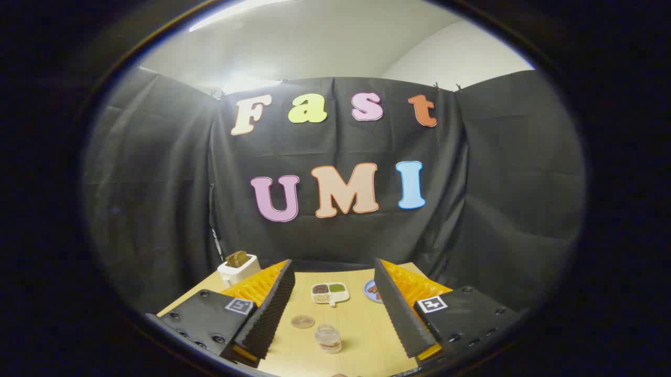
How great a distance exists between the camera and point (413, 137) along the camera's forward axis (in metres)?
0.882

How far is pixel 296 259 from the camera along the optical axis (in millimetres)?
964

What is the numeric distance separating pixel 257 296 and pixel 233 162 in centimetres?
107.2

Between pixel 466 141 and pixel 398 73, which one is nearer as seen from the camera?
pixel 466 141

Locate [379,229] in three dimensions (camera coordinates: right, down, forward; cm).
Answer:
(22.0, 21.7, 92.3)

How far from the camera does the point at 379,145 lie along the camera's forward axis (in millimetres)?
890

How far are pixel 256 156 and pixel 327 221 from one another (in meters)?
0.609

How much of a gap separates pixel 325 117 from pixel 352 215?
65.1 cm

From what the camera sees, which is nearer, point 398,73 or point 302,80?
point 302,80

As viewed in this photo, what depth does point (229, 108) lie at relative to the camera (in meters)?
0.875

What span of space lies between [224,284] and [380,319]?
65.0 cm

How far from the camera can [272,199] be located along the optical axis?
0.935 metres

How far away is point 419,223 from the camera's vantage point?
876 millimetres

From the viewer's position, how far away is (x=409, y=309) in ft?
0.213

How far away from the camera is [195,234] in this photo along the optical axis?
78.3cm

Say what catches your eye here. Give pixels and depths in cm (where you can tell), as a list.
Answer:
- round brownish disc (303,321): 42.8 cm
- white toaster (238,267): 58.9 cm
- divided snack tray (330,293): 61.2 cm
- table (361,324)
- blue plate (373,291)

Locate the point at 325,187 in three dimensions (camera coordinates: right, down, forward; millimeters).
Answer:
(-77, -49, 913)

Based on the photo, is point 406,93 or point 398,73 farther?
point 398,73
